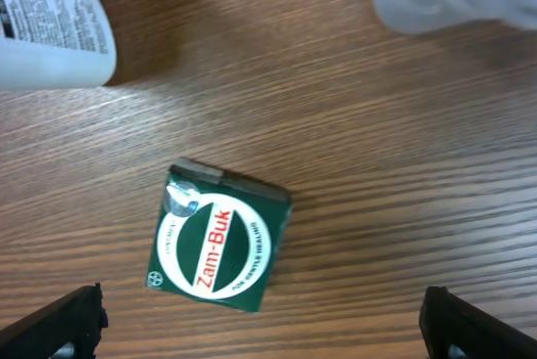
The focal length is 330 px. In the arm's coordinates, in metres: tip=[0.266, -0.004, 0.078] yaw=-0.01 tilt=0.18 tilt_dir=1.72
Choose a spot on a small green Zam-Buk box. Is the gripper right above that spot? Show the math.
Small green Zam-Buk box: at (221, 249)
Going straight down, the gripper lands at: (265, 219)
Offset right in the image ≈ -0.022 m
Offset up in the image ≈ -0.015 m
Image right, in the arm's axes = (cos(yaw), sin(yaw)) = (cos(-0.01), sin(-0.01)) = (1.000, -0.010)
Image up, in the arm's axes = (-sin(yaw), cos(yaw)) = (0.010, 1.000)
Move = offset right × image right + offset up × image up = -0.022 × (1.000, -0.010) + (-0.015) × (0.010, 1.000) = (-0.022, -0.015) m
Target = tip + move = (0.266, -0.004) + (-0.022, -0.015) = (0.244, -0.019) m
Length of the move = √((-0.022)² + (-0.015)²) = 0.027 m
Lined up (within 0.02 m)? 0.027 ≥ 0.02, so no
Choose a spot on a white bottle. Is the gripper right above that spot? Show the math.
White bottle: at (30, 42)
Going straight down, the gripper lands at: (265, 219)
Offset right in the image ≈ -0.072 m
Offset up in the image ≈ 0.071 m
Image right, in the arm's axes = (cos(yaw), sin(yaw)) = (cos(-0.01), sin(-0.01)) = (1.000, -0.010)
Image up, in the arm's axes = (-sin(yaw), cos(yaw)) = (0.010, 1.000)
Move = offset right × image right + offset up × image up = -0.072 × (1.000, -0.010) + 0.071 × (0.010, 1.000) = (-0.071, 0.072) m
Target = tip + move = (0.266, -0.004) + (-0.071, 0.072) = (0.195, 0.068) m
Length of the move = √((-0.071)² + 0.072²) = 0.101 m
Lined up (within 0.02 m)? 0.101 ≥ 0.02, so no
